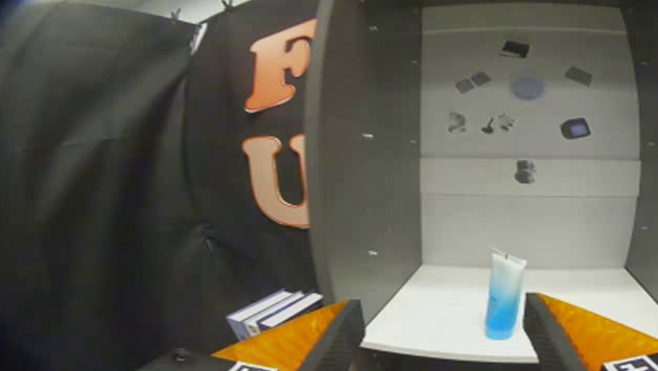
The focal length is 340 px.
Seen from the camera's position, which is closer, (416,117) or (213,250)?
(416,117)

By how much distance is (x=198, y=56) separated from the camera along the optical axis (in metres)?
1.173

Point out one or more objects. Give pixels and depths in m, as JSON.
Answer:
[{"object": "grey cabinet", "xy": [362, 133], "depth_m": 0.372}, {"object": "white shelf", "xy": [436, 316], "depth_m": 0.384}, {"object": "nearby open cabinet", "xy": [524, 143], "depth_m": 0.462}]

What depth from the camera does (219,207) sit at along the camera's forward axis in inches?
41.92

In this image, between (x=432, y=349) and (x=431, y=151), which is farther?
(x=431, y=151)

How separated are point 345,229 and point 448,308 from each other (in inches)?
7.64

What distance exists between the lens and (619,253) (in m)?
0.390

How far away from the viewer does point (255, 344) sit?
114 millimetres

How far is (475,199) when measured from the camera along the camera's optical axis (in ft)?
1.684

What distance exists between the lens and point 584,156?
413 millimetres

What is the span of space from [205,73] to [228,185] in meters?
0.478

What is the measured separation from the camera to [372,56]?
37.7 centimetres

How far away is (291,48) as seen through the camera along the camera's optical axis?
910mm

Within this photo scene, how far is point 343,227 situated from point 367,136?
12.1 centimetres

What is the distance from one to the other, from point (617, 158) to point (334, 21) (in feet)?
1.514

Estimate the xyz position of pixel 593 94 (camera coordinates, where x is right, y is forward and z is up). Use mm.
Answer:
(393, 392, 170)

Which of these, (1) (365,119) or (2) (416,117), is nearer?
(1) (365,119)

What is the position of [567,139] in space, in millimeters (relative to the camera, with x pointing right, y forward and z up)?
(357, 425, 85)
